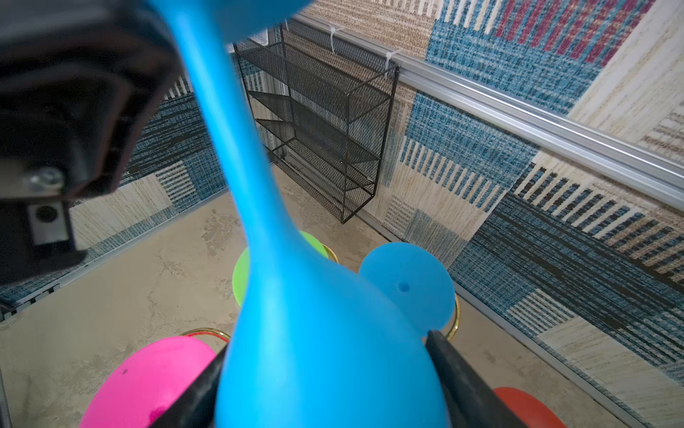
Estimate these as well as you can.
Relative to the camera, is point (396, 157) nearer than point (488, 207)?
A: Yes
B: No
B

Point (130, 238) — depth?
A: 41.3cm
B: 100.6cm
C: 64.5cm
C

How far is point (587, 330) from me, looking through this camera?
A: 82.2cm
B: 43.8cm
B

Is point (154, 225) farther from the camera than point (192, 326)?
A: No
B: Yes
B

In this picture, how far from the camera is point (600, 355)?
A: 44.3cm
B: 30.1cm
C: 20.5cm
A

